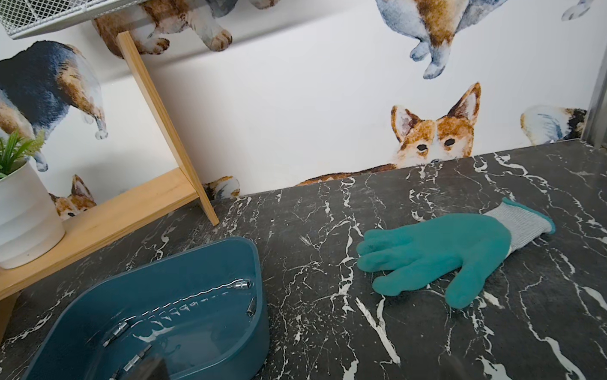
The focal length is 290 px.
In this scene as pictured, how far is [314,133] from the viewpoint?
21.94 inches

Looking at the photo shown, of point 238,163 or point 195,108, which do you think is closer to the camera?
point 195,108

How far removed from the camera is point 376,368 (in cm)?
26.3

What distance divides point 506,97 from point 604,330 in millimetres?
363

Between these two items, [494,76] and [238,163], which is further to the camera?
[238,163]

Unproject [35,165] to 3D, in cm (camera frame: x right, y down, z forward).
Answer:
(-62.1, -5.2, 67.0)

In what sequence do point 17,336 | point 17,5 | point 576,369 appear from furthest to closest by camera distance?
point 17,336, point 17,5, point 576,369

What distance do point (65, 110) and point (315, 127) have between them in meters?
0.51

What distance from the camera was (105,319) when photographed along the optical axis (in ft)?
1.24

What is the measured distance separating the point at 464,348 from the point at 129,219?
0.51 metres

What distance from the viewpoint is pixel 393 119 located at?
20.73 inches

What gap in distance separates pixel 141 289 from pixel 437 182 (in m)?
0.47

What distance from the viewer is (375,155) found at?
0.56 meters

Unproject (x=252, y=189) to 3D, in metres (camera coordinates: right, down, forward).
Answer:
(-0.114, 0.000, 0.635)

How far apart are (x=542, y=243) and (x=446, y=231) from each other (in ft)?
0.34

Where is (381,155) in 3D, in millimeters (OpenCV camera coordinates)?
(151, -62, 560)

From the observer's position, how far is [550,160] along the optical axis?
1.463ft

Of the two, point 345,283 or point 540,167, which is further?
point 540,167

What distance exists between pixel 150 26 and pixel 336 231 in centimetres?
44.7

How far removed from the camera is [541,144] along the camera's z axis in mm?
514

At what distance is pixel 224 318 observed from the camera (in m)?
0.35

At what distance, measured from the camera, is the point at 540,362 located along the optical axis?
0.769 ft

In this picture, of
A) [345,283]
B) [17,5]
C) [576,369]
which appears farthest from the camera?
[17,5]
